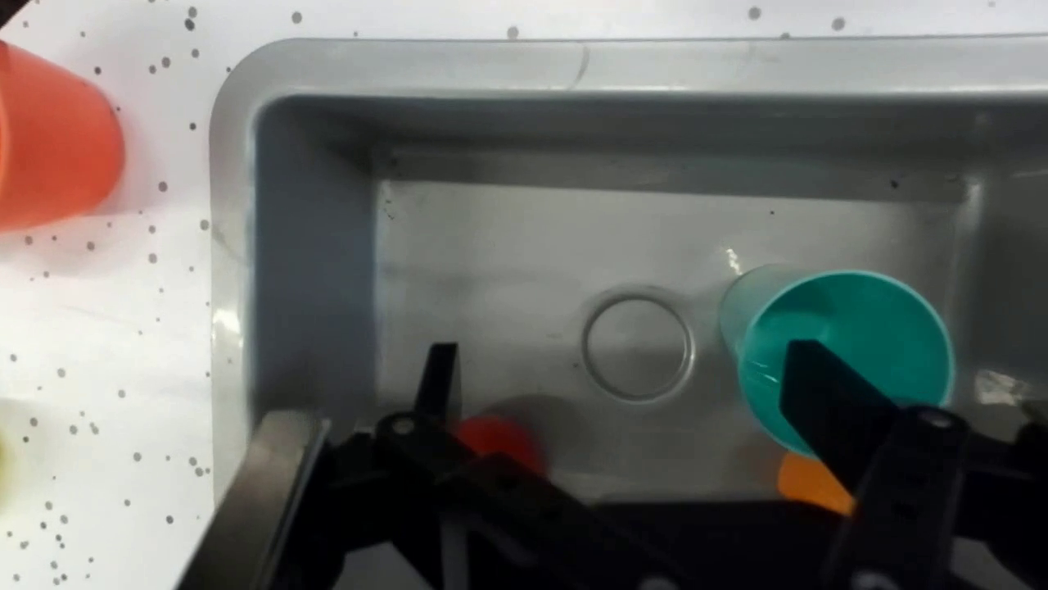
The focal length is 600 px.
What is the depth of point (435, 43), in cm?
15.6
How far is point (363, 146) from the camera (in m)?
0.218
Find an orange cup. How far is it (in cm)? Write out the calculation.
Location: (60, 128)
Opposite edges: (62, 68), (62, 218)
Size in the image = 218 − 68 = 150 px
True size ≈ 4.2 cm
Distance from the camera = focal length × true size / size in the image = 600 × 4.2 / 150 = 16.8 cm
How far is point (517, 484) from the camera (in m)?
0.089
